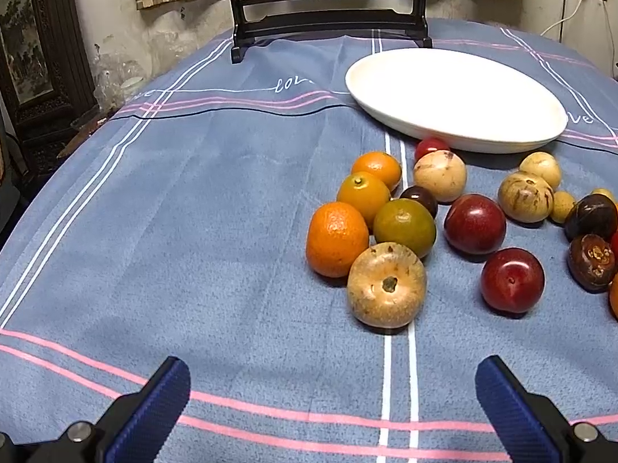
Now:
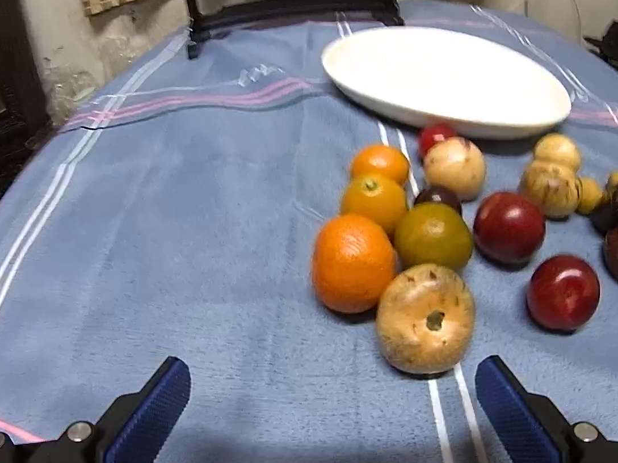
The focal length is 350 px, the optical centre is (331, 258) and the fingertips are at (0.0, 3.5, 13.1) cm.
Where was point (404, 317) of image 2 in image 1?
[365, 278]
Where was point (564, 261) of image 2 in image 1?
[514, 253]
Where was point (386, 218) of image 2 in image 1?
[369, 208]
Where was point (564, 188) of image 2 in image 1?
[532, 196]
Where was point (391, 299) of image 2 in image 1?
[357, 264]
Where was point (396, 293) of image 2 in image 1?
[361, 260]
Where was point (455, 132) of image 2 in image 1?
[448, 145]
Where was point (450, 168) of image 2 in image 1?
[432, 174]
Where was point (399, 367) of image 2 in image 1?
[361, 319]
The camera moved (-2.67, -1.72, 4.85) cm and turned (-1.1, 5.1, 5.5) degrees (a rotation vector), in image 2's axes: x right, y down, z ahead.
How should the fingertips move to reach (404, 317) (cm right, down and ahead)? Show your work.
Same point in image 1: (365, 278)
Lens distortion: small
With the camera's turn undone = (365, 278) rotated by (1.1, -5.1, -5.5) degrees = (335, 269)
Parallax in x = 335 - 404 = -69 px
Pixels from centre = 335 - 331 = 4 px
Depth = (focal length · move right - pixels from centre · move ahead) / parallax = (350 · (-2.67) - 4 · 4.85) / (-69) = (-934.5 - 19.4) / (-69) = -953.9 / (-69) = 13.8 cm
Right of the camera = (x - centre x) · depth / focal length = (404 - 331) · 13.8 / 350 = 2.9 cm
Down from the camera = (y - centre y) · depth / focal length = (317 - 258) · 13.8 / 350 = 2.3 cm
From the fingertips = (right, down, depth) - fingertips = (2.9, 2.3, 13.8) - (0.0, 3.5, 13.1) = (2.9, -1.2, 0.7) cm
If I closed now, would that point be between the fingertips? maybe
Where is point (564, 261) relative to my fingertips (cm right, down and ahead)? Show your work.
Same point in image 1: (514, 253)
Lens distortion: too large to triangulate
Depth by eye ≈ 14.1 cm
Right of the camera ≈ 11.2 cm
Down from the camera ≈ 0.2 cm
From the fingertips = (right, down, depth) - fingertips = (11.2, 0.2, 14.1) - (0.0, 3.5, 13.1) = (11.2, -3.3, 1.0) cm
If I closed now, would that point be between the fingertips? no
